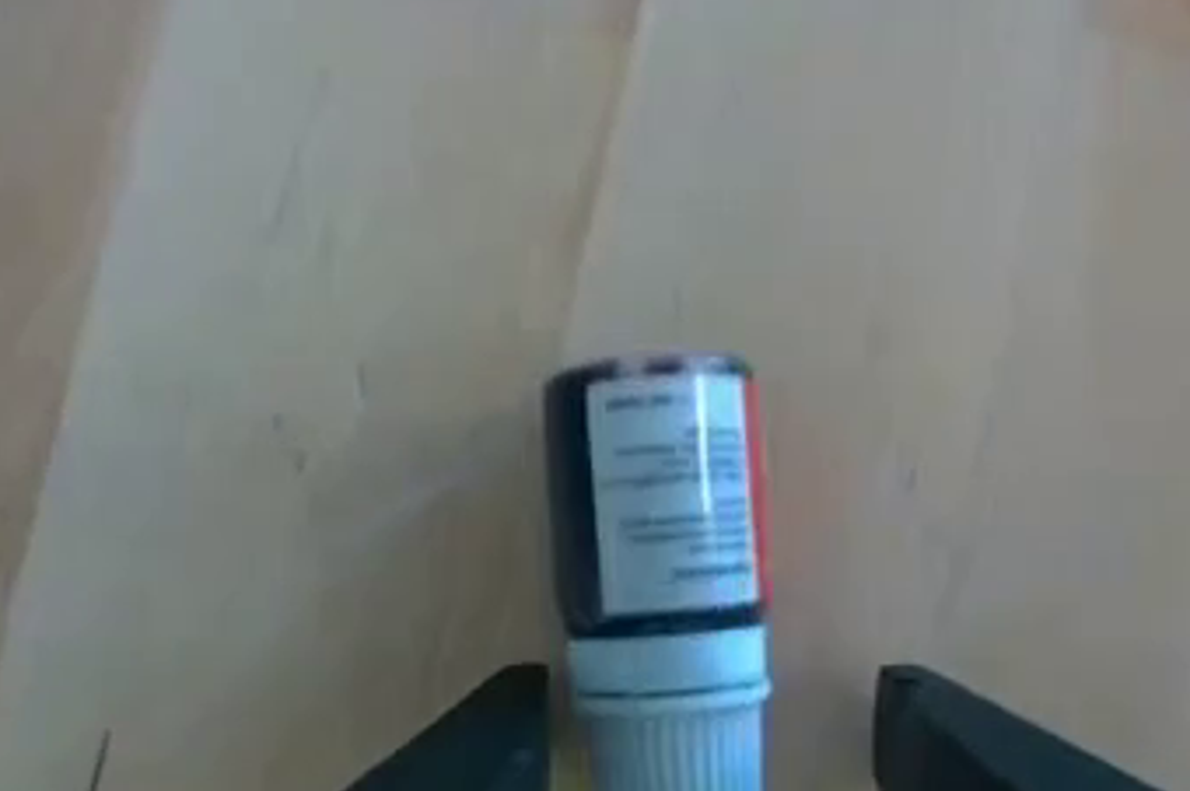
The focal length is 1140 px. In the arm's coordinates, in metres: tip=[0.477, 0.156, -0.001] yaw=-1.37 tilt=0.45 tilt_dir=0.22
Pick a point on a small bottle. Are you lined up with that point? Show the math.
Small bottle: at (652, 414)
Where the gripper would land: (741, 731)
Offset right in the image ≈ -0.009 m
Offset up in the image ≈ 0.027 m
Image right, in the arm's axes = (cos(yaw), sin(yaw)) = (cos(-1.37), sin(-1.37)) = (0.199, -0.980)
Image up, in the arm's axes = (-sin(yaw), cos(yaw)) = (0.980, 0.199)
Move = offset right × image right + offset up × image up = -0.009 × (0.199, -0.980) + 0.027 × (0.980, 0.199) = (0.025, 0.014) m
Target = tip + move = (0.477, 0.156) + (0.025, 0.014) = (0.502, 0.170) m
Length of the move = √(0.025² + 0.014²) = 0.029 m
Lined up (within 0.02 m)? 0.029 ≥ 0.02, so no
